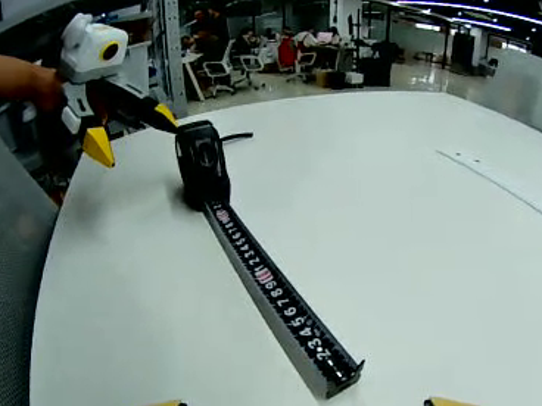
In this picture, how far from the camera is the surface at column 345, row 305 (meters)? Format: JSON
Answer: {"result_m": 0.210}
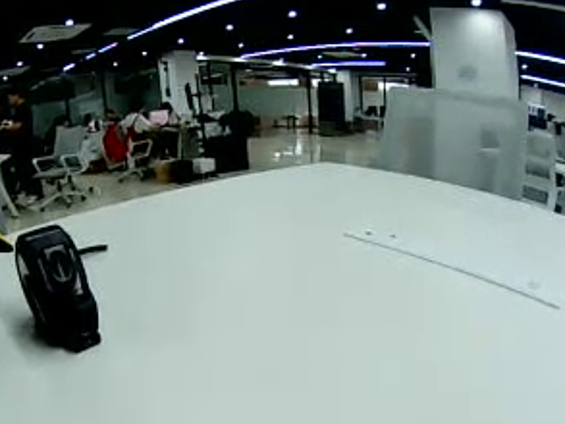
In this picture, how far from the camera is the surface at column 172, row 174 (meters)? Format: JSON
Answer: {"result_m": 4.764}
